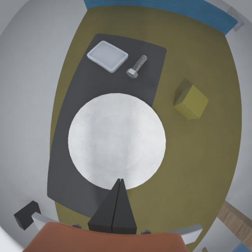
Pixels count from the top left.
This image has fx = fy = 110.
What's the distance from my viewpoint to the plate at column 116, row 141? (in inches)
Roughly 10.3 in from the viewpoint.
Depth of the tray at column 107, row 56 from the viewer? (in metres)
The tray at column 107, row 56 sits about 0.267 m away.
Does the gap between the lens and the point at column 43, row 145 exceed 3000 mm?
no
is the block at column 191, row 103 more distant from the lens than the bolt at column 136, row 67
no
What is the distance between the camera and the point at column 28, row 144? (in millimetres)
Close to 1054 mm.
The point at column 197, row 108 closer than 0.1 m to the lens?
no
